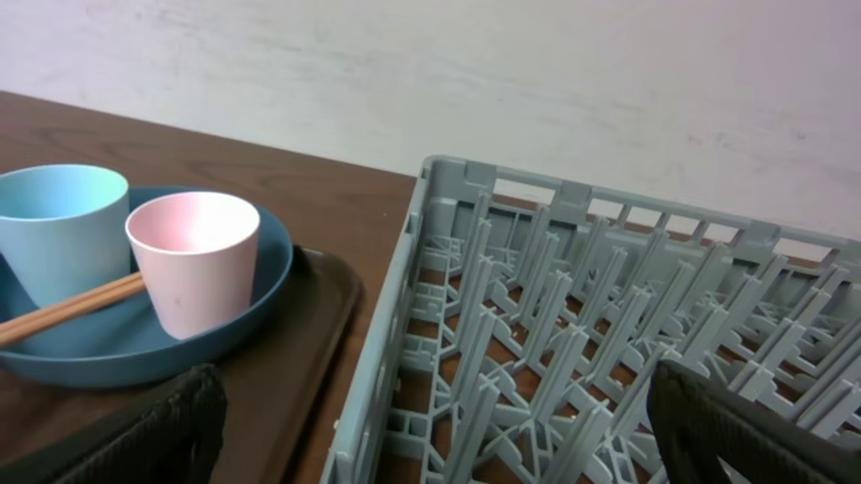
With x increasing rightward, is the step dx from the image centre to the light-blue cup at (x=63, y=200) positive?

no

Suppose a calibration error shifted a marker from the pink cup at (x=193, y=229) to the light-blue cup at (x=63, y=200). In which direction is the shift, left or right?

left

Nudging the pink cup at (x=193, y=229) so it sits further from the image's vertical centre line means moving it which way, right or left?

left

